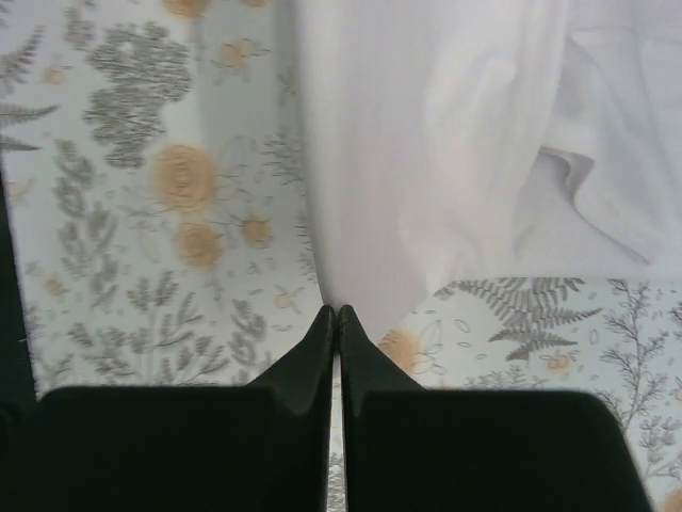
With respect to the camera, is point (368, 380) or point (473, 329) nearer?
point (368, 380)

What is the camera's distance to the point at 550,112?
23.8cm

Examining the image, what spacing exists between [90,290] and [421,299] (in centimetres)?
21.5

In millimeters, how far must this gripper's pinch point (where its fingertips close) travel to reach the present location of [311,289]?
124

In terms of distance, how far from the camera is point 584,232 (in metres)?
0.261

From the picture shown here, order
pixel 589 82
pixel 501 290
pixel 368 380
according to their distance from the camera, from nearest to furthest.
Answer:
pixel 368 380 < pixel 589 82 < pixel 501 290

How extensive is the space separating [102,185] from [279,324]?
14.0 cm

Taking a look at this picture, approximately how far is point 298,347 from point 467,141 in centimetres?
18.6

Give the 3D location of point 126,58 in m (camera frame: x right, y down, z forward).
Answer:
(-0.125, -0.118, 0.241)

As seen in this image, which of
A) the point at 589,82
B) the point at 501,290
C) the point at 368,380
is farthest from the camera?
the point at 501,290

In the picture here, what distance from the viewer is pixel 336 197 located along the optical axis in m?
0.251

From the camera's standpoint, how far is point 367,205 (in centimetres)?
25.3

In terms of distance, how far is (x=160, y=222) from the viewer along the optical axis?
260 mm

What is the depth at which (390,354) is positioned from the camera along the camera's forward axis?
11.11 inches

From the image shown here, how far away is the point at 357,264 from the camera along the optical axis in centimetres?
26.0

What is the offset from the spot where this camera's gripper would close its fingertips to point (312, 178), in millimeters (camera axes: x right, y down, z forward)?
(-16, -68, 103)

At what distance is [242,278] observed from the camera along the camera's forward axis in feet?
0.883

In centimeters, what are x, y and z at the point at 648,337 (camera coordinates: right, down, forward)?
(21.1, 5.3, 28.5)

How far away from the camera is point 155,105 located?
246 mm

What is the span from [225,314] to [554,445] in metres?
0.261

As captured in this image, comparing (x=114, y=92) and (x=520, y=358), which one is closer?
(x=114, y=92)

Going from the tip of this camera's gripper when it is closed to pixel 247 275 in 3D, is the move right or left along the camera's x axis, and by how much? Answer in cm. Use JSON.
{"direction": "left", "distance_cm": 5.9}

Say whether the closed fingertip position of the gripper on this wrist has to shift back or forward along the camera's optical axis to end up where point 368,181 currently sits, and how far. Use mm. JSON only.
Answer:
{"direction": "forward", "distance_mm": 100}

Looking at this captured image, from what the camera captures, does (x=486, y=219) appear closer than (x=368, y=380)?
No

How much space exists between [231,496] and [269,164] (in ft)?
0.791

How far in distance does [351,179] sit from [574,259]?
0.153 meters

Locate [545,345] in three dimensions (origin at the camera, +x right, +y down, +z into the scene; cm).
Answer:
(13.9, 5.7, 28.4)
